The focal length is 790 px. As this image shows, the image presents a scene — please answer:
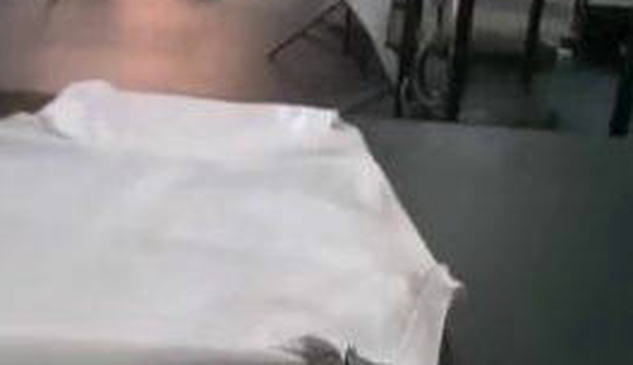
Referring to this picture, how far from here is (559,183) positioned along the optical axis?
45.8cm

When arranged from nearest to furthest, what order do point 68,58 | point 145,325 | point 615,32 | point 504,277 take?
point 145,325
point 504,277
point 68,58
point 615,32

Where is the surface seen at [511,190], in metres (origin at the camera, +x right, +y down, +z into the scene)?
(0.110, 0.005, 0.447)

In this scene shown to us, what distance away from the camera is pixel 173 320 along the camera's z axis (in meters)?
0.316

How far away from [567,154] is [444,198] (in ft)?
0.359

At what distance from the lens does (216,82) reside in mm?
3075

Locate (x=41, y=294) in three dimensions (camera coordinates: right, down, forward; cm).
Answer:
(-11.5, 4.7, 32.9)

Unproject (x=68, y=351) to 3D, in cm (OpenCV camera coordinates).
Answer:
(-9.4, 6.4, 29.7)

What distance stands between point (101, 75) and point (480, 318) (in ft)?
9.630

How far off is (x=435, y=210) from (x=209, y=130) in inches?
6.17

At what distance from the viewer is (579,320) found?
0.337 meters

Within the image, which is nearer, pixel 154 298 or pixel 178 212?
pixel 154 298

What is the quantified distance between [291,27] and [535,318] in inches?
143.25

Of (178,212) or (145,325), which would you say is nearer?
(145,325)

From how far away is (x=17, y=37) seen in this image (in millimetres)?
3467

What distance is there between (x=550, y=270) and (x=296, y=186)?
13.8 cm

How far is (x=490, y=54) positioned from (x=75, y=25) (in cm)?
192.2

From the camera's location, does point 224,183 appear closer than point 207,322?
No

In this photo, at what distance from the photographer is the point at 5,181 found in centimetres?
42.0

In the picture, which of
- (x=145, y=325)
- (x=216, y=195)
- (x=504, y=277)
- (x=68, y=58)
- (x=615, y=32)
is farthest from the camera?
(x=615, y=32)

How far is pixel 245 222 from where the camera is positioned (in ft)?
1.279

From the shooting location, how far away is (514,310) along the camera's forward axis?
0.340 metres

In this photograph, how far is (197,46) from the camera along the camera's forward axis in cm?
349.7
